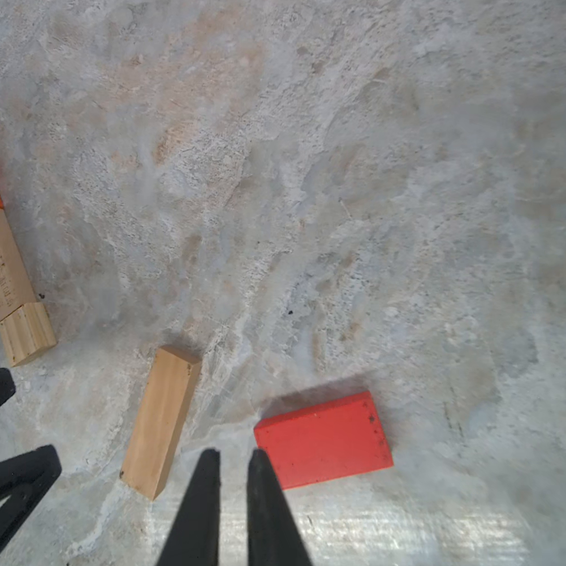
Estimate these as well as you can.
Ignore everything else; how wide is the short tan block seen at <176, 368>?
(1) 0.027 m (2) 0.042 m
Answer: 1
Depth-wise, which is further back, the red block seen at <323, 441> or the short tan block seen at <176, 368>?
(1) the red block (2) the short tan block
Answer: 2
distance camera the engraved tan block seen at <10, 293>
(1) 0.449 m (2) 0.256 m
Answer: 2
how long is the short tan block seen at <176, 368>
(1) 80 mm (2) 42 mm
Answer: 1
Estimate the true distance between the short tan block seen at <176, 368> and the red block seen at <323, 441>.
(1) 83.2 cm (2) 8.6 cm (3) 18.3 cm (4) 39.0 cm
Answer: 2
